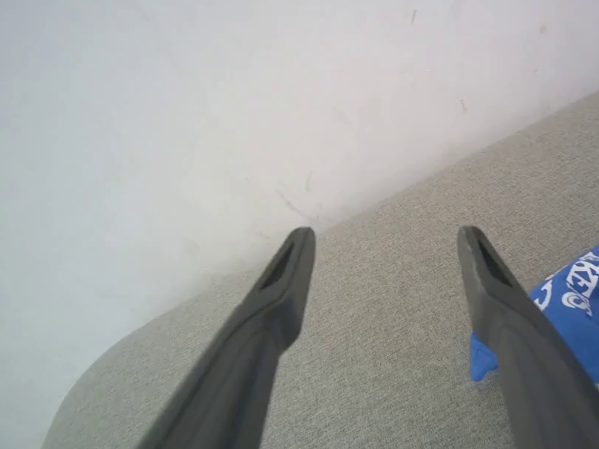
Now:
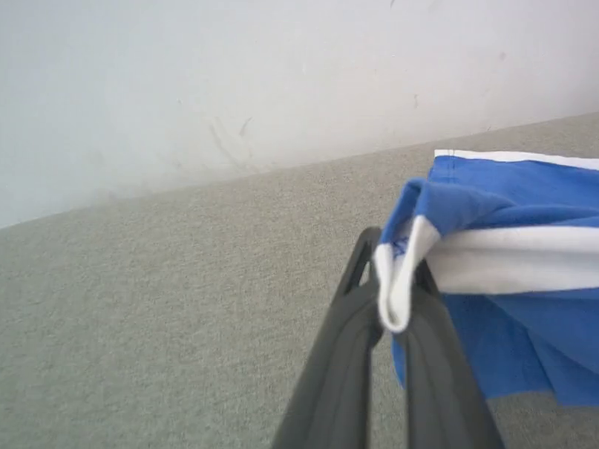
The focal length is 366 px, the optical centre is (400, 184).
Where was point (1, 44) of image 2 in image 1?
[85, 175]
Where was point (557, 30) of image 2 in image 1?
out of view
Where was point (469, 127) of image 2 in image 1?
[527, 113]
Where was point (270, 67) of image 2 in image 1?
[315, 120]
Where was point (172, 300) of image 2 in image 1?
[287, 381]
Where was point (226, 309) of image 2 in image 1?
[338, 382]
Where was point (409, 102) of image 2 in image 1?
[457, 109]
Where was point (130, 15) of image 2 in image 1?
[181, 115]
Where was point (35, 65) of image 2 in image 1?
[119, 183]
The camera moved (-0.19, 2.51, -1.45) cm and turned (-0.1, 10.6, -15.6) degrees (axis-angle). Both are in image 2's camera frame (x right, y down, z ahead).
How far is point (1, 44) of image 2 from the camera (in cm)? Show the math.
Same point in image 1: (85, 175)
Lens distortion: too large to triangulate
Depth ≈ 33.4 cm
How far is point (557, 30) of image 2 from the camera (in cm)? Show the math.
Same point in image 1: out of view, so can't triangulate
Depth ≈ 50.0 cm
